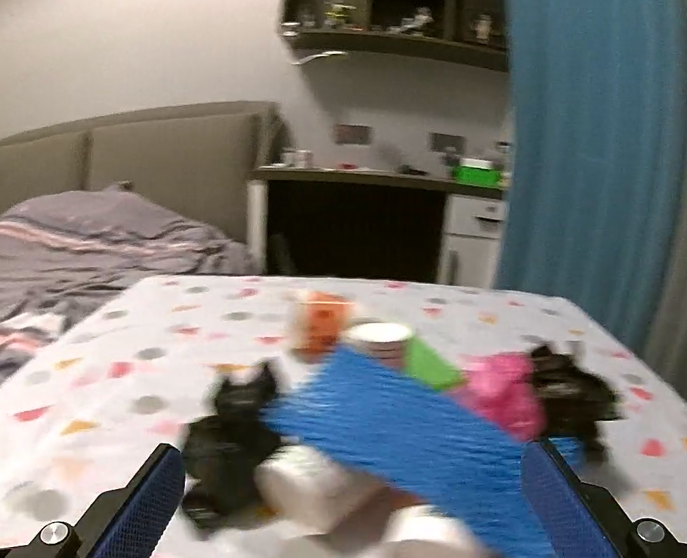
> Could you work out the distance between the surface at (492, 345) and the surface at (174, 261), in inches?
about 41.9 inches
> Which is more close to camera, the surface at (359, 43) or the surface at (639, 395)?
the surface at (639, 395)
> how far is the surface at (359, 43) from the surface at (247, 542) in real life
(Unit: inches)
about 75.0 inches
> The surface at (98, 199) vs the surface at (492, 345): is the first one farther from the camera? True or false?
true
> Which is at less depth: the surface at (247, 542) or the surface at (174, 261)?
the surface at (247, 542)
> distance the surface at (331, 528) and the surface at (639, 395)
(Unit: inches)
about 15.1 inches
